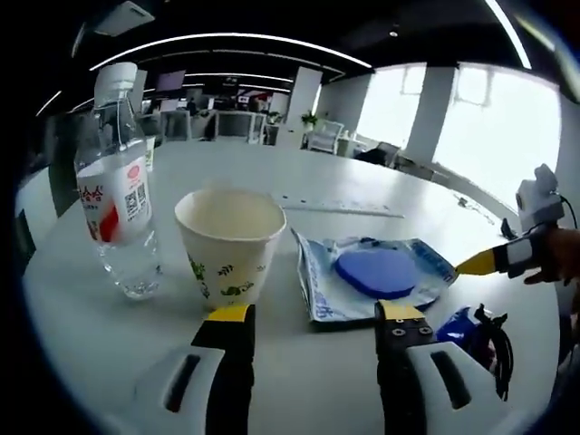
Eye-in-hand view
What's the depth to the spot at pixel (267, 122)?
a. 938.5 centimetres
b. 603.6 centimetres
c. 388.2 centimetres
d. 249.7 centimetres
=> d
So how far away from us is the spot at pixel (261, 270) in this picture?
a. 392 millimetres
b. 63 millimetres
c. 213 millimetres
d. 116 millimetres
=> d
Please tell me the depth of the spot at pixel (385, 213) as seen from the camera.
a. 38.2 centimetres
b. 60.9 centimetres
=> a
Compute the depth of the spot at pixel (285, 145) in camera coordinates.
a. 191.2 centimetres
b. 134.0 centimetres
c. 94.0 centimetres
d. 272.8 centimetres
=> d
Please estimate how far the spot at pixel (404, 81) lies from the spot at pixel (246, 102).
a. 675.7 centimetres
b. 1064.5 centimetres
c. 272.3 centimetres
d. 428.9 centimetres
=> d
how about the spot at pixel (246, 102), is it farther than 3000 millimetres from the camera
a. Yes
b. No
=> a
